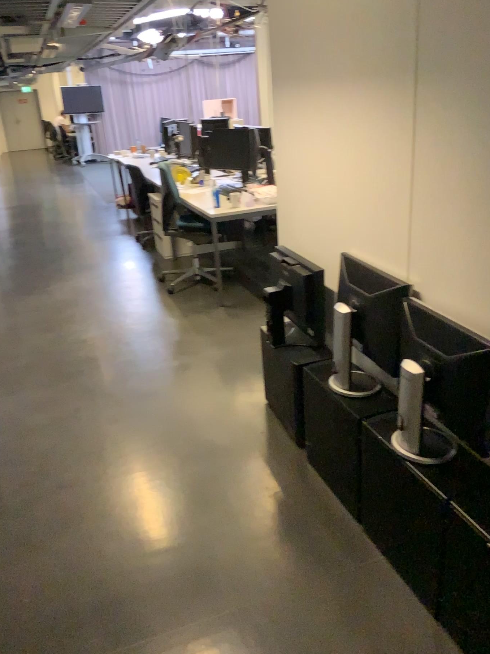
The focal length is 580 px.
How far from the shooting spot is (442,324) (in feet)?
5.69

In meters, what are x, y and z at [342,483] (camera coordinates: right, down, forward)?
(0.39, 0.63, 2.32)

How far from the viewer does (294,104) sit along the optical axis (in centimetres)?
252

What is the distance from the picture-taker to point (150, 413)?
306 cm

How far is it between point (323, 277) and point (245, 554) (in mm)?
1190

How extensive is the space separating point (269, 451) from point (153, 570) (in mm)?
814

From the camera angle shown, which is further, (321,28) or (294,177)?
(294,177)

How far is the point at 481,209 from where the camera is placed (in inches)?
62.1

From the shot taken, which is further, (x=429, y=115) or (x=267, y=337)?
(x=267, y=337)

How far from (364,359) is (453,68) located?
41.4 inches

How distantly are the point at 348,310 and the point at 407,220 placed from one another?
0.39m

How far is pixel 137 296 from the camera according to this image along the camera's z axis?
4823 mm

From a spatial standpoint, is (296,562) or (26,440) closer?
(296,562)

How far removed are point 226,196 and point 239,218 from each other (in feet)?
1.12

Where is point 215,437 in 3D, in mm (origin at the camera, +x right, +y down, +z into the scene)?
(-143, 538, 2820)

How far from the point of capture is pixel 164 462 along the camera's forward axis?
266 cm

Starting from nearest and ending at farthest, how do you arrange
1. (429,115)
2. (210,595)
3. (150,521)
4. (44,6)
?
(429,115) → (210,595) → (150,521) → (44,6)

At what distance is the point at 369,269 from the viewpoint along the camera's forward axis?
2.22 meters

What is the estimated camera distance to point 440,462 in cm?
175

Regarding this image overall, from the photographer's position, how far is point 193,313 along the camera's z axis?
14.5 ft

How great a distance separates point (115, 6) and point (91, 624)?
146 inches

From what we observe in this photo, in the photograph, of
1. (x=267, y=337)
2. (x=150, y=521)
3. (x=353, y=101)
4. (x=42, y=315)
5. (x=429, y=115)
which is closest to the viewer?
(x=429, y=115)

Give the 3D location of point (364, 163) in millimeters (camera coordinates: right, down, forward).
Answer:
(439, -599, 2102)
